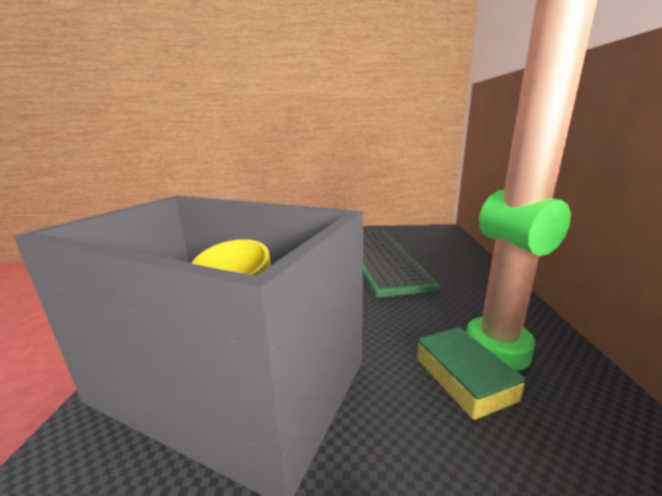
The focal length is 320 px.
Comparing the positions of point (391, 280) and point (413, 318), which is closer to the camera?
point (413, 318)

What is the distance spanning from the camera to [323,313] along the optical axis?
301mm

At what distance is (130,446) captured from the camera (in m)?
0.342

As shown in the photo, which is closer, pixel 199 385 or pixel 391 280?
pixel 199 385

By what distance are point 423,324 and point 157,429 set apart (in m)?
0.393

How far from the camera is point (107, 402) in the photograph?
0.368 metres

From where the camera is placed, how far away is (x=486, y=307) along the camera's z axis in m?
0.438

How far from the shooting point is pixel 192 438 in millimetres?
312

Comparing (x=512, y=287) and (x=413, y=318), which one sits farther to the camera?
(x=413, y=318)

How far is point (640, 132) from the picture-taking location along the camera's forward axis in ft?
1.292

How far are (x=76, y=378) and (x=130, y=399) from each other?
4.00 inches

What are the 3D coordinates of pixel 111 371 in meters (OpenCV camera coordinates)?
(-0.230, 0.129, 0.335)

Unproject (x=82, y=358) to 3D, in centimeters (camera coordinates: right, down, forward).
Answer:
(-27.5, 12.2, 35.4)

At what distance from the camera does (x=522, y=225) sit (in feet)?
1.176

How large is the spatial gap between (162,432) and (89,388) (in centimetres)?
11.8

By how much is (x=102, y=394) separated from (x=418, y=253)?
2.223 ft

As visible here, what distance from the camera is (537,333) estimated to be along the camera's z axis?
19.78 inches
